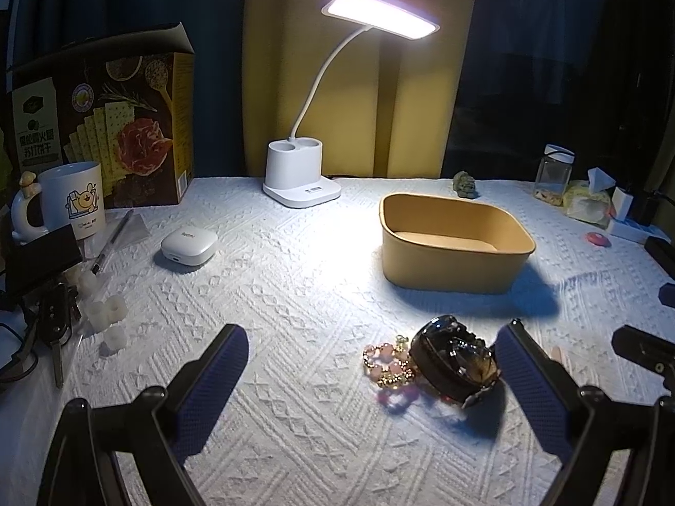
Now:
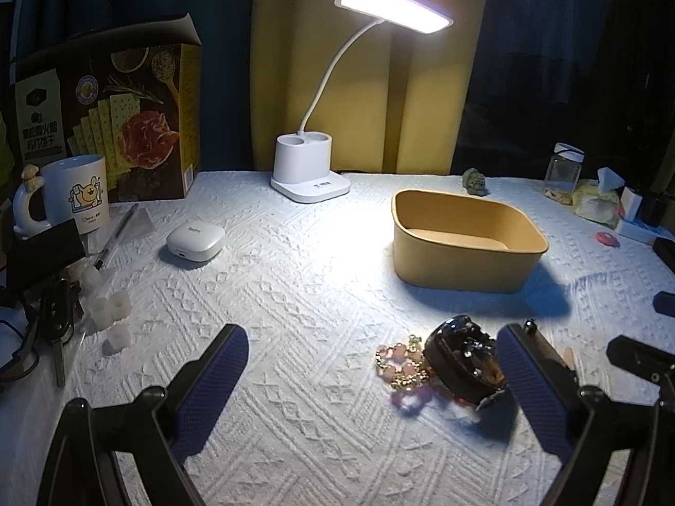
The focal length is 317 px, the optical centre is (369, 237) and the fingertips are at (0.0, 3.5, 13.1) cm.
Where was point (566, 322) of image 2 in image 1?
[555, 322]
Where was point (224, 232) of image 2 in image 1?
[217, 237]
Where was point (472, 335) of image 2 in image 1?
[458, 335]
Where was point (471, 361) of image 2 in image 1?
[456, 360]
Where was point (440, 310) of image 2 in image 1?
[428, 311]
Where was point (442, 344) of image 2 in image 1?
[427, 343]
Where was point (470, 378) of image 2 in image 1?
[455, 377]
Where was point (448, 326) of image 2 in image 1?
[433, 326]
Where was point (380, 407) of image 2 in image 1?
[367, 406]
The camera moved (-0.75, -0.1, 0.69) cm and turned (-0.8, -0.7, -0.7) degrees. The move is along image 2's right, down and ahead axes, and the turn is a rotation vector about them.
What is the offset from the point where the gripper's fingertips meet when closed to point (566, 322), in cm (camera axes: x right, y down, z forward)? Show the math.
Same point in image 1: (555, 322)
Lens distortion: too large to triangulate
Depth ≈ 27.2 cm
Right of the camera ≈ 20.3 cm
Down from the camera ≈ 8.7 cm
Offset = (right, down, depth) - fingertips = (20.3, 8.7, 27.2) - (0.0, 3.5, 13.1) = (20.3, 5.2, 14.1) cm
Between the fingers? no
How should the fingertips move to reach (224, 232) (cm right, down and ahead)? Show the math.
Same point in image 1: (217, 237)
Lens distortion: small
Without the rotation = (217, 237) rotated by (0.8, 0.7, 0.7) degrees = (222, 231)
Parallax in x = 222 - 224 = -2 px, too small to triangulate
Depth ≈ 30.2 cm
Right of the camera ≈ -14.9 cm
Down from the camera ≈ -0.6 cm
Offset = (right, down, depth) - fingertips = (-14.9, -0.6, 30.2) - (0.0, 3.5, 13.1) = (-14.9, -4.1, 17.1) cm
Between the fingers? no
